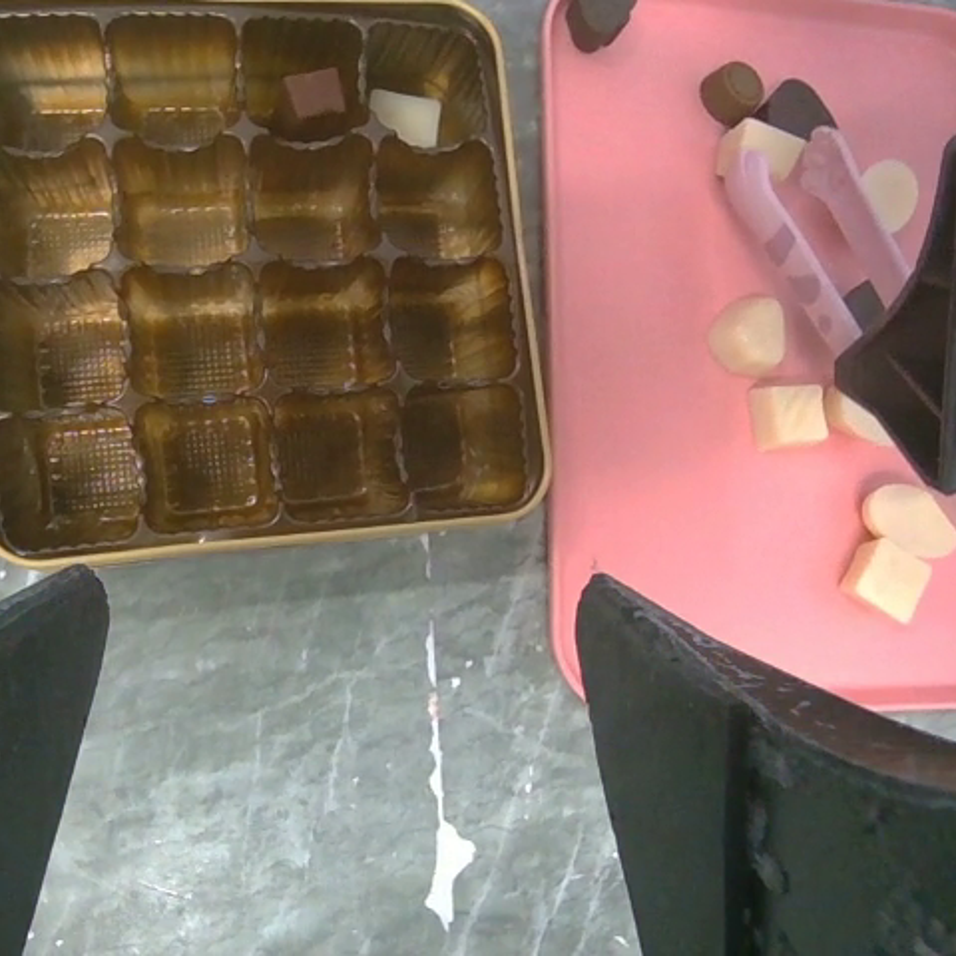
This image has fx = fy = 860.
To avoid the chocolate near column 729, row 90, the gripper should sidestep left.
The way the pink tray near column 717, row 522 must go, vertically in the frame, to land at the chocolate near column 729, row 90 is up.
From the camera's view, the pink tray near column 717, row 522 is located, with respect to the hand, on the right.
